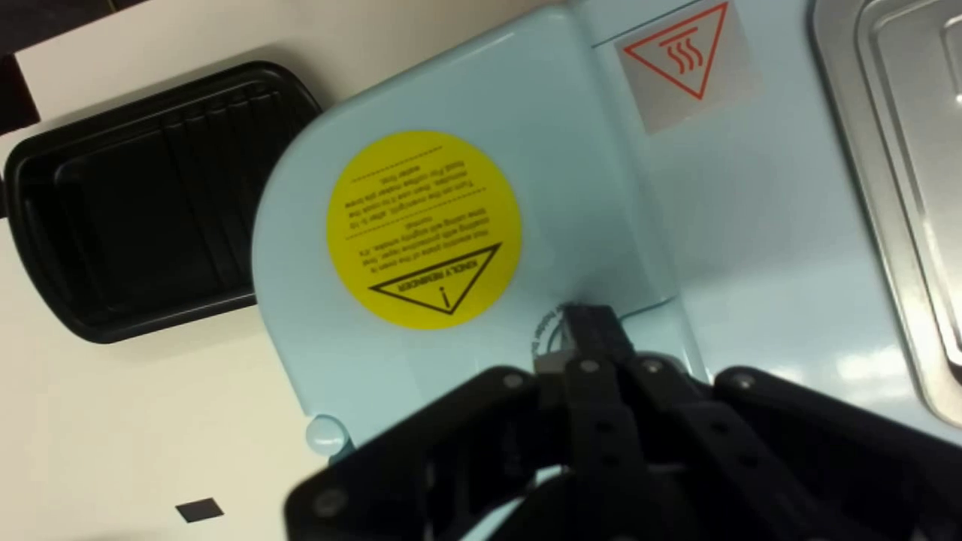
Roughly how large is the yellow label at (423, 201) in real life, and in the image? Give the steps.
Actual span ≈ 6.4 cm
Endpoints: (423, 131), (423, 328)
Apparent span = 328 − 131 = 197 px
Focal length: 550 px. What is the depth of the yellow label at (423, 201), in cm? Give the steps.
Distance from the camera = focal length × actual span ÷ apparent span = 550 × 6.4 ÷ 197 = 17.9 cm
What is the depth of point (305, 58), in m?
0.376
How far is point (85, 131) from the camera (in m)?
0.388
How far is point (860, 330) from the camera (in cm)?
17.2
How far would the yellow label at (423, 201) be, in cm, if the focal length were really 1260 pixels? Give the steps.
Distance from the camera = focal length × actual span ÷ apparent span = 1260 × 6.4 ÷ 197 = 40.9 cm
